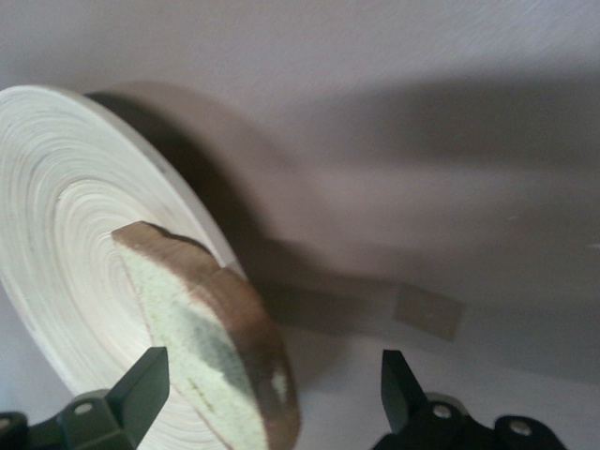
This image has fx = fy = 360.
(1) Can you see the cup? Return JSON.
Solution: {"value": false}
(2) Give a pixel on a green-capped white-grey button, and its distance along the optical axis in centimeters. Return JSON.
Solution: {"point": null, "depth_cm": null}
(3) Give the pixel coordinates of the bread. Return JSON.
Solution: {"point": [183, 323]}
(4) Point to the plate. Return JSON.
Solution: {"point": [56, 217]}
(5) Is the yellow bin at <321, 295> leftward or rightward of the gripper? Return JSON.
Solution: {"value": null}
